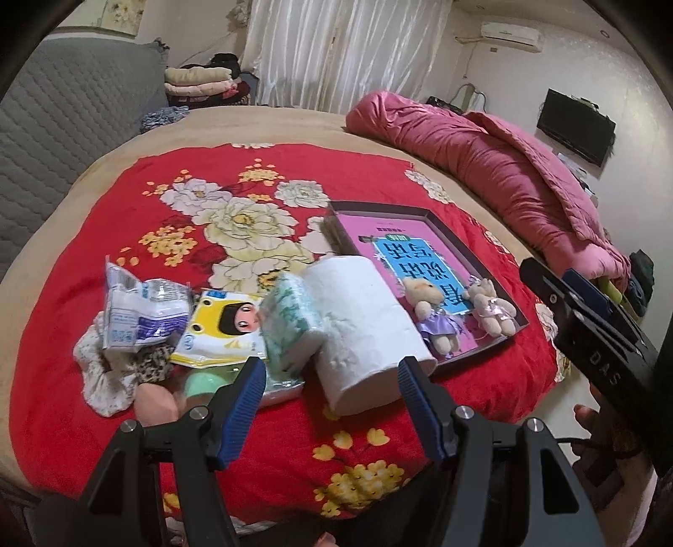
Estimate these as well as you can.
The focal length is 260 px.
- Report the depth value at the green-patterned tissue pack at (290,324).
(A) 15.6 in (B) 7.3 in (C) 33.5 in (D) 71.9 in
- (B)
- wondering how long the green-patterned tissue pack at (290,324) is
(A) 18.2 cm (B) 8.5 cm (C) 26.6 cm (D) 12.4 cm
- (B)
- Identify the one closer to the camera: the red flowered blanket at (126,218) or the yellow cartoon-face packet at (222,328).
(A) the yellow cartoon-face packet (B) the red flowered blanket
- (A)
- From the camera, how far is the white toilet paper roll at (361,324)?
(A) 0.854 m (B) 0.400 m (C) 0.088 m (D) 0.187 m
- (D)
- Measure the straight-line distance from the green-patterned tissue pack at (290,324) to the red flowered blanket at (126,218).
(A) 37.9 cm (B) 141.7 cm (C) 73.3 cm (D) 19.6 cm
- (A)
